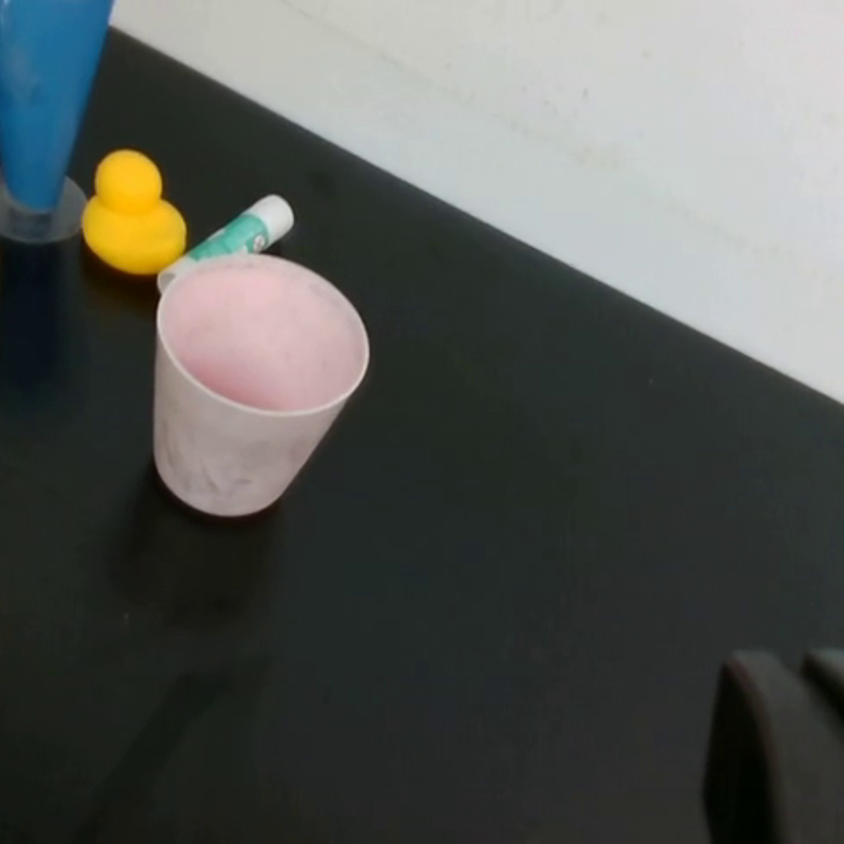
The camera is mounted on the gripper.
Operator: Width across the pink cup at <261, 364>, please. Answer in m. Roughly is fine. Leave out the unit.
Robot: 0.08
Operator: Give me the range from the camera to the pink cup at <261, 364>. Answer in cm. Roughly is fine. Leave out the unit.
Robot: 46
